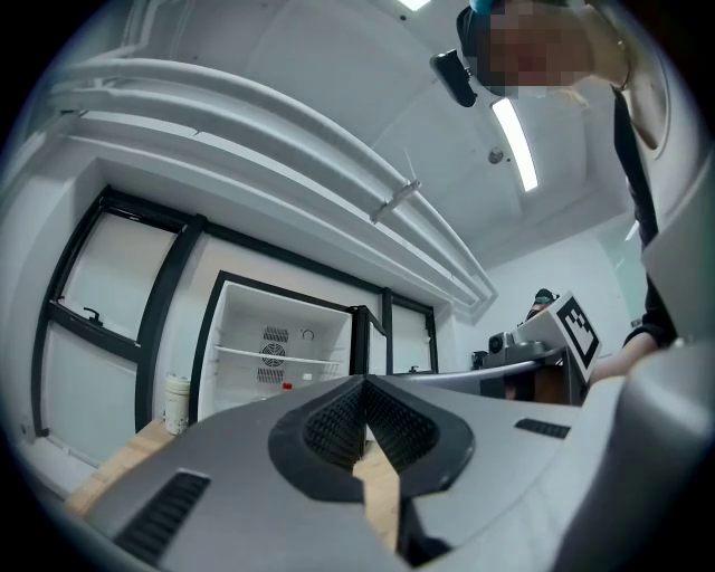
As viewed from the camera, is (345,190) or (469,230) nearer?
(345,190)

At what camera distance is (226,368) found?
42.4 centimetres

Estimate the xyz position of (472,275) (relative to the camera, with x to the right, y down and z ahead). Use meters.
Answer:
(1.488, -0.172, 1.986)

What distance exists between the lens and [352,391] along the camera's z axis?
0.302 ft

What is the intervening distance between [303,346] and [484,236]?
3653mm

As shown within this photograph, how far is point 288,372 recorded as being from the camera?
548mm

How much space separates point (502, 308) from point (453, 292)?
1.007m

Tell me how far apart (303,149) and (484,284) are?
252.0 cm

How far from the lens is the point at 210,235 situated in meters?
0.903

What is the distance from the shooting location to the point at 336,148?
70.8 cm

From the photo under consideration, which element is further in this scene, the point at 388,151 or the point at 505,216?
the point at 505,216

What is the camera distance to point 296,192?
99.4 centimetres

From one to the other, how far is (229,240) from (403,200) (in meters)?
1.198

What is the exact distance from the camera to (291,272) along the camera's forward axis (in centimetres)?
122.1

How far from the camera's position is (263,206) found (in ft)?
2.862

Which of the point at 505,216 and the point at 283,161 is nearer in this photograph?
the point at 283,161

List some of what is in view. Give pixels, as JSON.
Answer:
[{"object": "fridge", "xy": [269, 359]}]

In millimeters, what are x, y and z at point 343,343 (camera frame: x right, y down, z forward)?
(-50, 175, 517)
